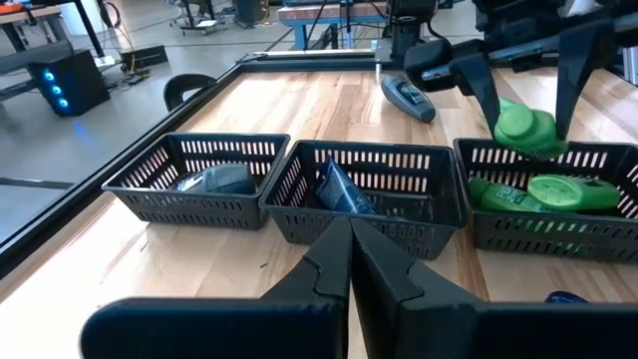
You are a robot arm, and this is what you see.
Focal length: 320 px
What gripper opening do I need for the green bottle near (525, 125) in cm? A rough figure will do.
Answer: 3 centimeters wide.
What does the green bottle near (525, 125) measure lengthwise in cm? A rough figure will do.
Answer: Around 6 centimeters long.
